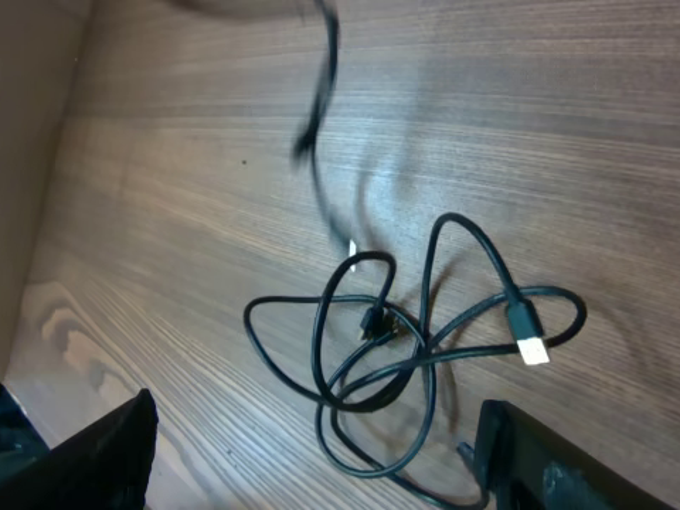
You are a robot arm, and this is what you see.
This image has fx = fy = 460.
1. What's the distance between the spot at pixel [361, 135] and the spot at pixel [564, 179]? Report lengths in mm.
173
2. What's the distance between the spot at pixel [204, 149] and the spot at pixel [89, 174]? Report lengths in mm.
287
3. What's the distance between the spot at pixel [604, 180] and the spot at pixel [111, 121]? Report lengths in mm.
666
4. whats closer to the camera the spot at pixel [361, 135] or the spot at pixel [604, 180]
spot at pixel [604, 180]
